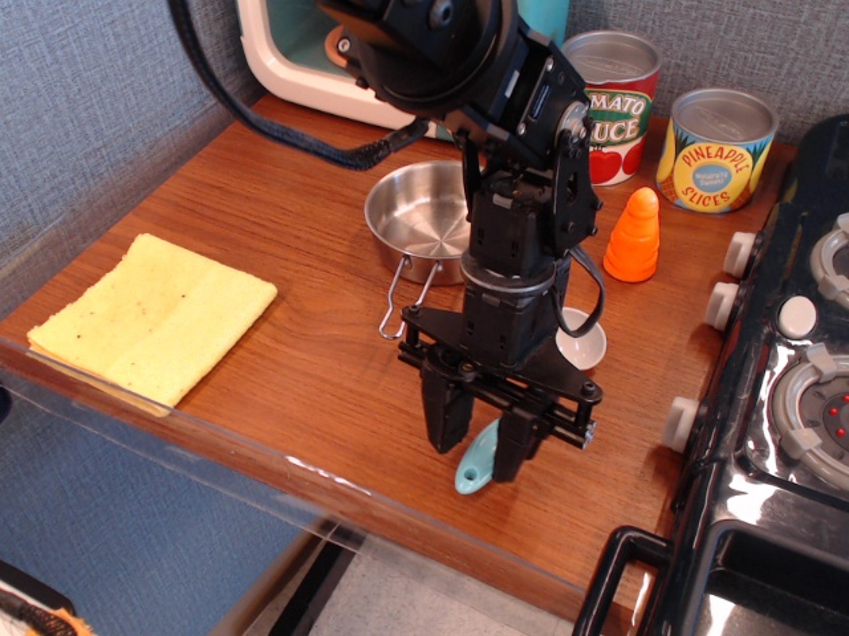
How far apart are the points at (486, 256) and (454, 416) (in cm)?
9.9
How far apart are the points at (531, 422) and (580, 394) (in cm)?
2.6
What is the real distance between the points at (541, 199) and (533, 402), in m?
0.094
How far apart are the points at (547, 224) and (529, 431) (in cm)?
9.3
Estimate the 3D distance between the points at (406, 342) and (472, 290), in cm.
6.4
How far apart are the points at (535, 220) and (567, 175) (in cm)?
2.2
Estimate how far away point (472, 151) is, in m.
0.314
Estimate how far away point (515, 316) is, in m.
0.331
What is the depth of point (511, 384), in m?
0.369
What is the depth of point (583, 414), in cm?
34.5
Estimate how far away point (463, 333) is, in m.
0.353
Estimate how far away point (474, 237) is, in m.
0.326
